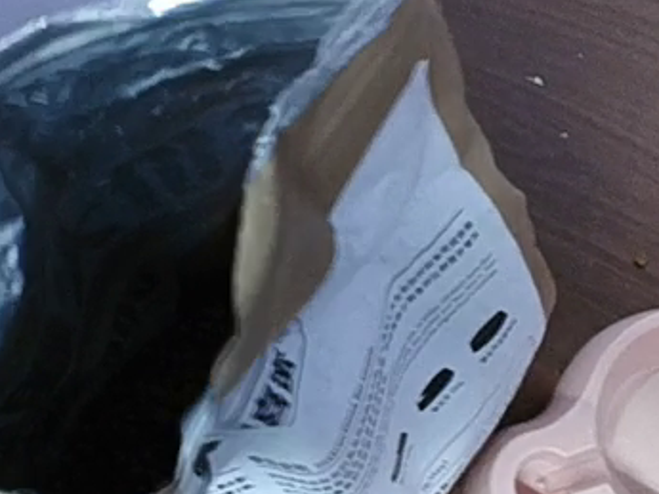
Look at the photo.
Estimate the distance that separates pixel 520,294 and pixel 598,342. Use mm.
169 millimeters

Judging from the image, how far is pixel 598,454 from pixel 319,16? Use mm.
284 millimeters

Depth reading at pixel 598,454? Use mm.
322 millimeters

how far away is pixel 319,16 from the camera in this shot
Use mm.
145 millimeters

